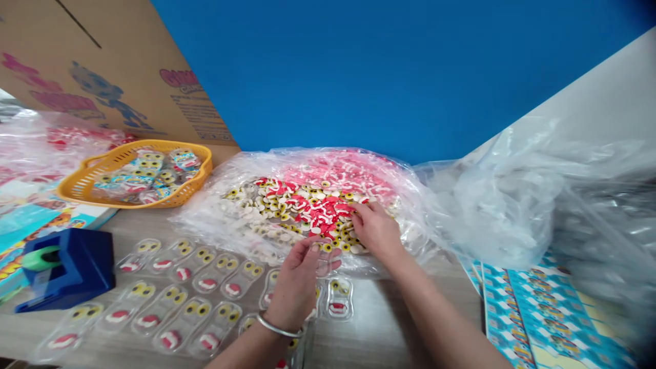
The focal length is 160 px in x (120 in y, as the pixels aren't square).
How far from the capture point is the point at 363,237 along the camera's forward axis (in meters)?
0.288

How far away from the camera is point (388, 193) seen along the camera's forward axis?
0.360 meters

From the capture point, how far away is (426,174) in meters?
0.418

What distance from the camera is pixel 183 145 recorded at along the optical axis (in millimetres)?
414

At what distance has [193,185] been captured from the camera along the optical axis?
1.200 ft

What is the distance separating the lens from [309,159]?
1.319 feet

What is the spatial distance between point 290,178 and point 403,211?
293 mm

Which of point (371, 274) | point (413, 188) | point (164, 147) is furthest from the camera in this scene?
point (164, 147)

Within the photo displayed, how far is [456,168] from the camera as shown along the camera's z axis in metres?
0.452

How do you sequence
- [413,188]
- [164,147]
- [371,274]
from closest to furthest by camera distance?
[371,274] < [413,188] < [164,147]

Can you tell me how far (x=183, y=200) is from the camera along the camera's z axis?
0.371m

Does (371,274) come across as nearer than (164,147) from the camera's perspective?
Yes

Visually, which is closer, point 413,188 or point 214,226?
point 214,226

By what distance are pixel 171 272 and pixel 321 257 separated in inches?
11.09

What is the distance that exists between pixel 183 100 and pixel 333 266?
61.2 centimetres

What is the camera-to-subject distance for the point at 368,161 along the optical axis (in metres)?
0.388

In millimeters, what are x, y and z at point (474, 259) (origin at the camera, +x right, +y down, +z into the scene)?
(335, 220, 352)

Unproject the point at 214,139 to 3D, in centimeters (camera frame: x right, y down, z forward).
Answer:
(-35.6, -19.6, 52.3)

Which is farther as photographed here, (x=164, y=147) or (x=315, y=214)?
(x=164, y=147)

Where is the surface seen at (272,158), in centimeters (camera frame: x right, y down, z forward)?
(-12.2, -8.2, 38.6)

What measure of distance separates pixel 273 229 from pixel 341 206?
0.551 feet

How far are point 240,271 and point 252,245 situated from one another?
2.40 inches

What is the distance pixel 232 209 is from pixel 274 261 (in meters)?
0.175
